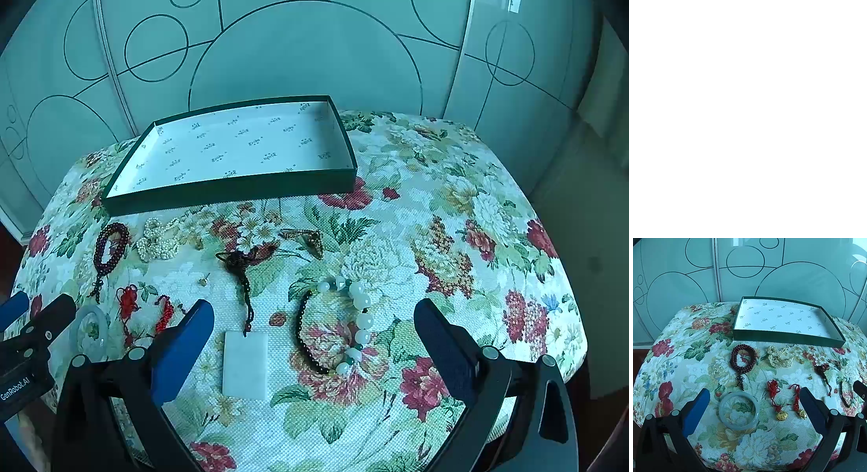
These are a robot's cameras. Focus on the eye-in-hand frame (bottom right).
lens-to-empty green-rimmed box near (789, 341) distance (inches):
10.4
point (824, 330) distance from viewpoint (inches):
12.2
camera depth of point (817, 407) (inches):
2.6
point (679, 287)-point (762, 338) closer to camera:
point (762, 338)
measured depth of point (754, 350) (inches):
9.5
point (797, 381) depth (from camera) (inches):
8.0
point (776, 375) depth (inches):
8.5
